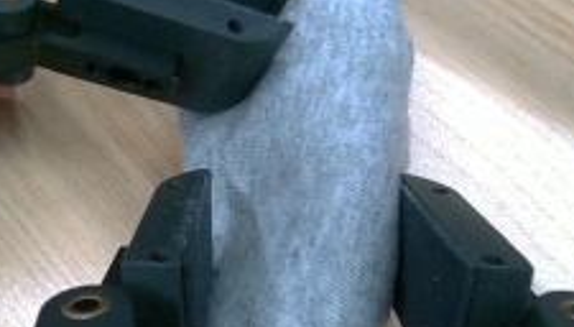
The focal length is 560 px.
Tell me the distance from the viewpoint to pixel (x=463, y=8). Tell me briefly.
Answer: The range from the camera to pixel (x=463, y=8) is 0.147m.
Depth to the hanging cloth at (x=315, y=172), please. Tell me briefly.
Answer: In camera coordinates, the hanging cloth at (x=315, y=172) has a depth of 0.086m.
camera to pixel (x=59, y=154) distance pls
Tell me briefly.
Answer: The camera is separated from pixel (x=59, y=154) by 0.145m.
If I'm looking through this camera, how far away is pixel (x=253, y=164)? Tell me briefly.
Answer: Pixel (x=253, y=164) has a depth from the camera of 0.094m.
Is the camera more than 0.06m away from pixel (x=67, y=139)?
Answer: yep
What's the depth to pixel (x=442, y=200)? Tell me briefly.
Answer: Pixel (x=442, y=200) sits 0.085m from the camera.
